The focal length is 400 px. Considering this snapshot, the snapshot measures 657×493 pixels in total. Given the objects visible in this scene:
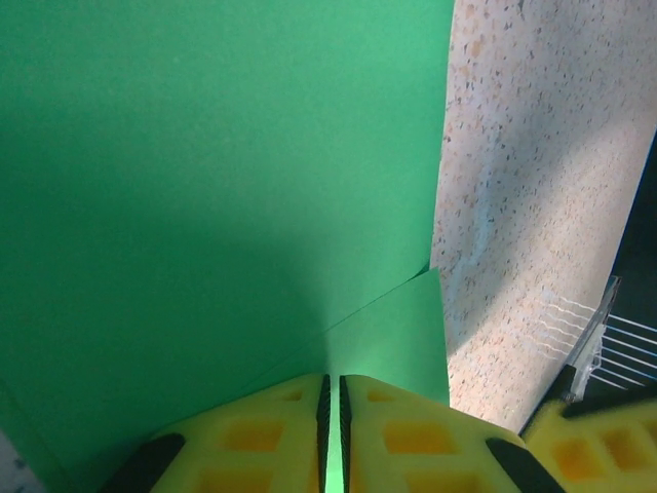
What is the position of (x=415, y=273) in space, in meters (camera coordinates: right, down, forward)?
(0.025, 0.008, 0.114)

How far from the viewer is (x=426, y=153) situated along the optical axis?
0.330 ft

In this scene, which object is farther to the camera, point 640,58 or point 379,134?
point 640,58

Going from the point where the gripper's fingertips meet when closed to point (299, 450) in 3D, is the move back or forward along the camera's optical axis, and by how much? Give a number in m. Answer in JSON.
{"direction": "back", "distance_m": 0.034}

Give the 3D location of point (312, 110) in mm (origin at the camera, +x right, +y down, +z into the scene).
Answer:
(-3, -24, 70)

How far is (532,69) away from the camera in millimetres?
134

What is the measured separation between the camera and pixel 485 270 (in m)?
0.156

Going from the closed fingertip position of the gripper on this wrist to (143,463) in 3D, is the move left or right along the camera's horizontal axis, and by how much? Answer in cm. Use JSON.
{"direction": "left", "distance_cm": 2.7}

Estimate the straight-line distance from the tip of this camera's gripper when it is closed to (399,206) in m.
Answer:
0.047

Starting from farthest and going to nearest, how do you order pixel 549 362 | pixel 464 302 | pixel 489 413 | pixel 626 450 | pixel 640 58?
pixel 549 362 → pixel 640 58 → pixel 489 413 → pixel 464 302 → pixel 626 450

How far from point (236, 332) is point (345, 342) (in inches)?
1.34

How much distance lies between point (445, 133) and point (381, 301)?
0.047 m

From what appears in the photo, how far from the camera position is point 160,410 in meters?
0.065

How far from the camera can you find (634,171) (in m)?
0.379

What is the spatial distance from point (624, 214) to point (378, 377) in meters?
0.423

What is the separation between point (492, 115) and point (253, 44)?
89mm

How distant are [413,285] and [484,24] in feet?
0.236

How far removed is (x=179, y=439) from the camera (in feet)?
0.201

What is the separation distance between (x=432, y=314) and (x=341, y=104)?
80mm

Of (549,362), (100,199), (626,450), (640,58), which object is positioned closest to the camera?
(100,199)

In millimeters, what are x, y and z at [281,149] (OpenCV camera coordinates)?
(-8, -16, 68)

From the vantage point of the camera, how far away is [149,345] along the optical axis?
6.0 cm

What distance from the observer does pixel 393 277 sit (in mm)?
106

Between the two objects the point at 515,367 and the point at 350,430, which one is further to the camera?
the point at 515,367

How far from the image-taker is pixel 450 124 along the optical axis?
0.106 meters

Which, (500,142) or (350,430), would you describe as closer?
(350,430)

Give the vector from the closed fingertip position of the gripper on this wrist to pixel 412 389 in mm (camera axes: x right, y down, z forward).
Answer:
(26, 12, 37)
